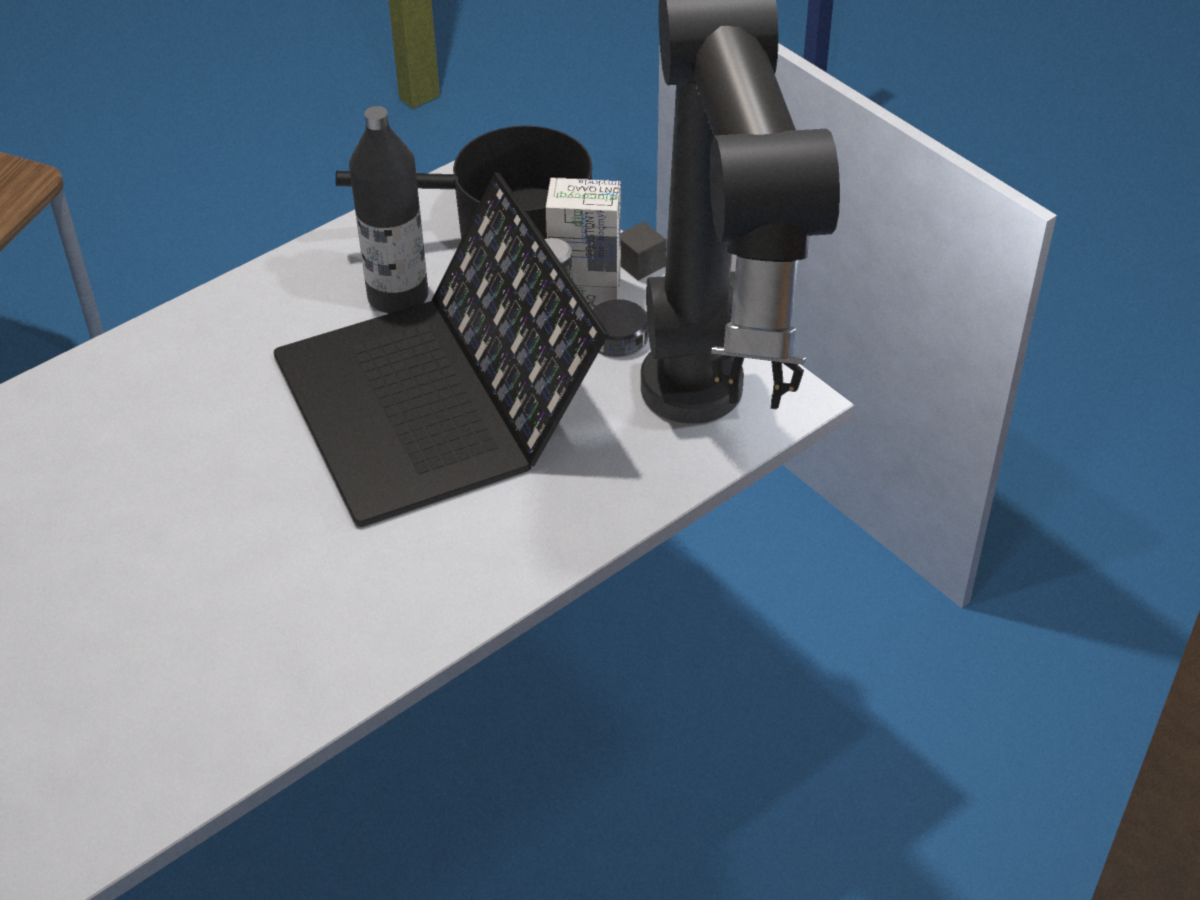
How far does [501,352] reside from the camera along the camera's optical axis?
2357 mm

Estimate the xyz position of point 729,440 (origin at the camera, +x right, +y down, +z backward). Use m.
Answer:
(0.170, -0.012, -2.331)

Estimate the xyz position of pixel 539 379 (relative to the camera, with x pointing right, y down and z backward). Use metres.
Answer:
(-0.078, -0.091, -2.283)

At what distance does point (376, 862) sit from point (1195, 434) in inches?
66.92

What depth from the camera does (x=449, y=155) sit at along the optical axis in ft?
12.850

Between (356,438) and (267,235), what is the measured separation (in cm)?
152.3

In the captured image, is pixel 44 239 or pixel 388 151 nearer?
pixel 388 151

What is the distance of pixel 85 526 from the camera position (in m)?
2.237

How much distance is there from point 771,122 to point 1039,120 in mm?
2388

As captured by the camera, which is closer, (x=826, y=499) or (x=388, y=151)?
(x=388, y=151)

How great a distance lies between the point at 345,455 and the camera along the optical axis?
230.2 centimetres

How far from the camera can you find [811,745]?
2838mm

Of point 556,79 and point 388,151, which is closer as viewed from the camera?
point 388,151

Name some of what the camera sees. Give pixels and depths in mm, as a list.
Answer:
- box [589, 233]: 2417 mm
- block [642, 251]: 2518 mm

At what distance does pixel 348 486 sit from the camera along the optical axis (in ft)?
7.428

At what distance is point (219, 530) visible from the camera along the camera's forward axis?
7.319 ft

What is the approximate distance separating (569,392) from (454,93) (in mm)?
2016

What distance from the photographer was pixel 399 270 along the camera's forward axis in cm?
245.2
